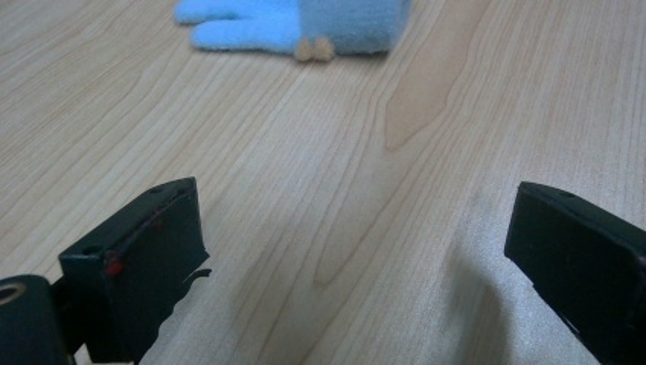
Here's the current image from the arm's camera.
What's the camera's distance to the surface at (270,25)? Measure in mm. The surface at (270,25) sits about 160 mm away.
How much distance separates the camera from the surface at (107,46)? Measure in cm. It's 18.1 cm away.
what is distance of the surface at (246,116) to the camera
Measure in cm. The camera is 14.5 cm from the surface at (246,116).
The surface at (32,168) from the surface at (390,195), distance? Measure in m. About 0.152 m apart.
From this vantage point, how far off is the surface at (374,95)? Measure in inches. The camera is 5.7 in from the surface at (374,95).
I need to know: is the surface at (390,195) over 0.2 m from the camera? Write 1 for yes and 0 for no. 0
